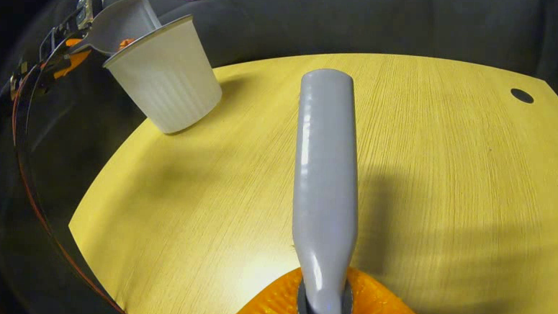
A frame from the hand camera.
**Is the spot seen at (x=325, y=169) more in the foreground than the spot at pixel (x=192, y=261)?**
Yes

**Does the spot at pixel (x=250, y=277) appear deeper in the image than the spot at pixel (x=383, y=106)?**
No

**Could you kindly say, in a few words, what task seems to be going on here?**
Apparently handling items on a tabletop

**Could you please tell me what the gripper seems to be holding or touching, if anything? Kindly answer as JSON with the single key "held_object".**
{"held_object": "smooth grey handle-like object"}

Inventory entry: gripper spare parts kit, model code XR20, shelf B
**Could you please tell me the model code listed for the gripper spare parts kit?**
XR20

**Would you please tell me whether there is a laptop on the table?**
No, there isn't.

